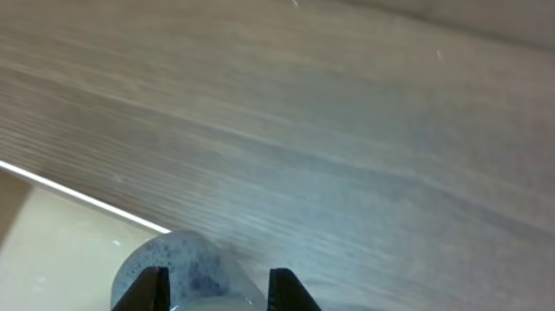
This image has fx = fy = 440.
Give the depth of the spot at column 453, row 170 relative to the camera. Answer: Around 387 mm
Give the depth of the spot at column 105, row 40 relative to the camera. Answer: Around 398 mm
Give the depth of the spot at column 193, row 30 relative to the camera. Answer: Around 407 mm
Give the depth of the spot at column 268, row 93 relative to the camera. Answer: Around 394 mm
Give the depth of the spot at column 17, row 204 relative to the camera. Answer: Around 339 mm
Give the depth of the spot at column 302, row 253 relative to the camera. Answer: Around 357 mm
